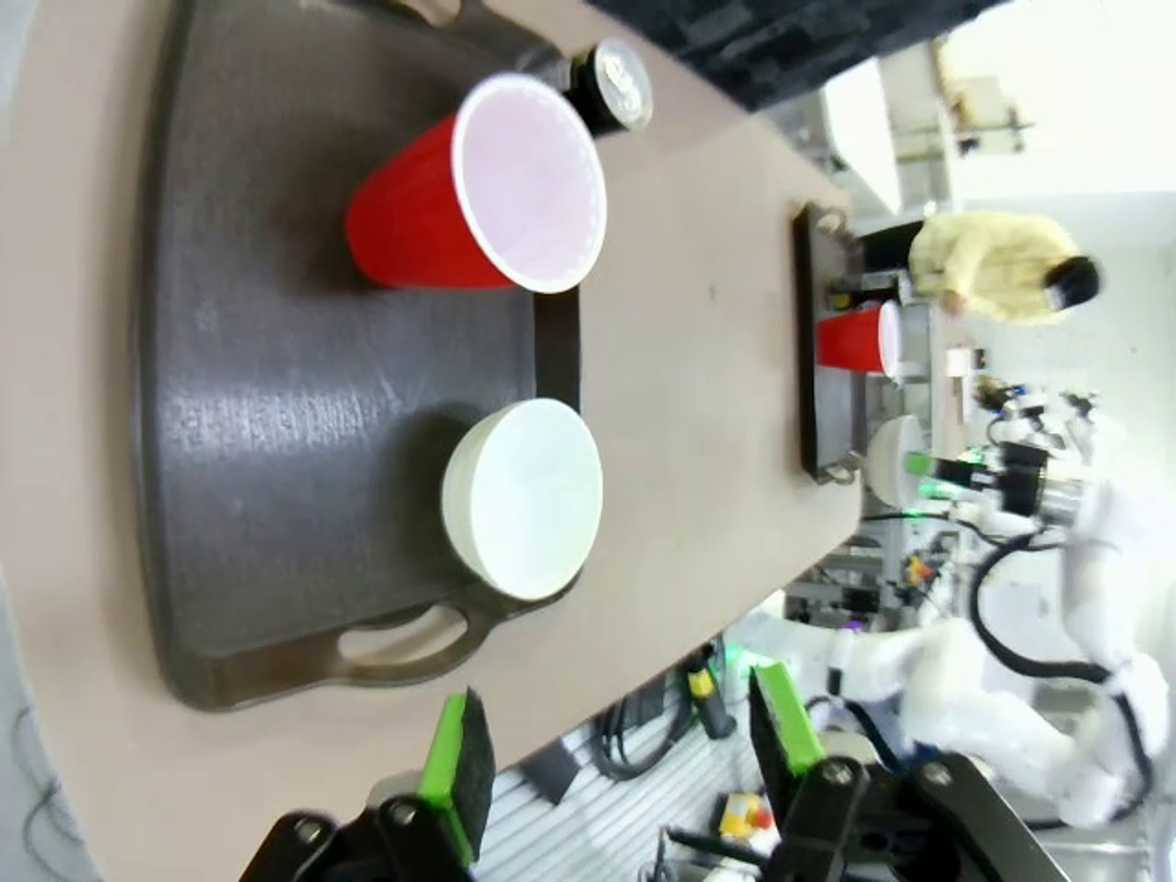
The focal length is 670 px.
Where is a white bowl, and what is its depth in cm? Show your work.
Position in the image: (522, 497)
Edges: (521, 401), (521, 601)
Apparent size = 601 - 401 = 200 px
Real size: about 11.4 cm
Distance = focal length * real size / apparent size = 670 * 11.4 / 200 = 38.2 cm
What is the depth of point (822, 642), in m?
1.025
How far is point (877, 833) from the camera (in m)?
0.083
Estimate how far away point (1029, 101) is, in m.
2.766
